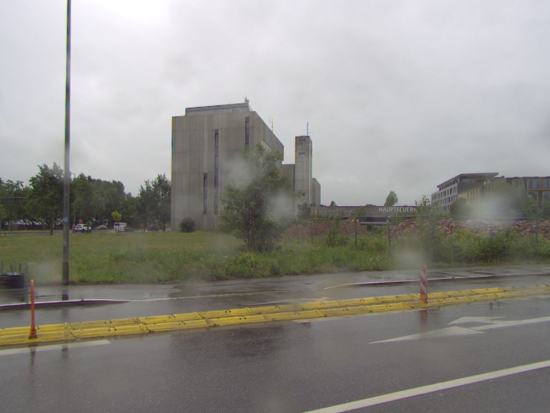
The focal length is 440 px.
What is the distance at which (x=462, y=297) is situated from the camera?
967cm

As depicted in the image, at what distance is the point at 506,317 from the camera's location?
755cm

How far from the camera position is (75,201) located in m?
68.7

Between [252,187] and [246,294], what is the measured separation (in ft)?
28.3

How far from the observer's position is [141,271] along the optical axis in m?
11.5

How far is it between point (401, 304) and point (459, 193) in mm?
76576

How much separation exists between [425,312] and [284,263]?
5731 millimetres

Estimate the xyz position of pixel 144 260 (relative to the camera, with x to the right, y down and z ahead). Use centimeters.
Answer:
(-461, 182, 1494)

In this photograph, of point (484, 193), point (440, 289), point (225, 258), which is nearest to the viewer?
point (440, 289)

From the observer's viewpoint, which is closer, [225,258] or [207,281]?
[207,281]

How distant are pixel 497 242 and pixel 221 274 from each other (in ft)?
45.3

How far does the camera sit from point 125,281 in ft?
35.4

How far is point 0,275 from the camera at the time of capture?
28.9ft

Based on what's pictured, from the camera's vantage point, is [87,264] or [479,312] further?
[87,264]

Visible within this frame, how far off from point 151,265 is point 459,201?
2934 inches

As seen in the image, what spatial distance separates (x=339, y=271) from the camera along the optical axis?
1402 cm

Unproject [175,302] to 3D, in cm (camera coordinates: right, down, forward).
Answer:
(-289, 267, 1230)

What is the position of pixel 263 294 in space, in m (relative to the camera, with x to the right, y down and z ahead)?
(-0.38, 2.60, 13.40)

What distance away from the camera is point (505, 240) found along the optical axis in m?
20.6

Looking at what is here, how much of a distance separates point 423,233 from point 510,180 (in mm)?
60095

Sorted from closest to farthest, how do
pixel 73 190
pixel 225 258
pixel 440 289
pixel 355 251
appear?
pixel 440 289
pixel 225 258
pixel 355 251
pixel 73 190

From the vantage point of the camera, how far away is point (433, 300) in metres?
9.00

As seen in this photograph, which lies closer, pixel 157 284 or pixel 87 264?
pixel 157 284
